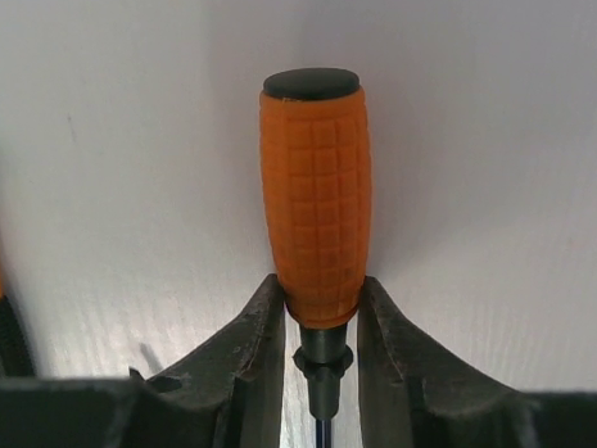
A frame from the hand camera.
the spot at pixel [319, 241] camera range (m) = 0.117
deeper object, the spot at pixel [247, 310] vs the spot at pixel [352, 348] = spot at pixel [352, 348]
depth of the orange-handled screwdriver at [315, 202] (m) = 0.112
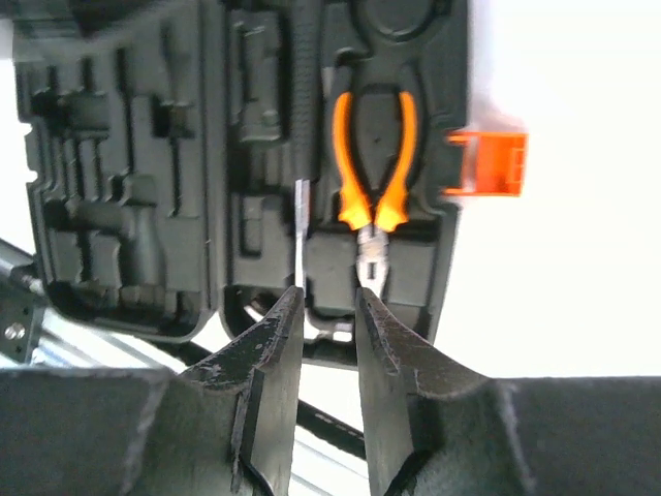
the metal shaft at [301, 222] camera range (m) = 0.250
deeper object, the spot at pixel [104, 343] vs the spot at pixel [628, 42] = spot at pixel [104, 343]
depth of the spot at pixel [2, 240] (m) = 0.350
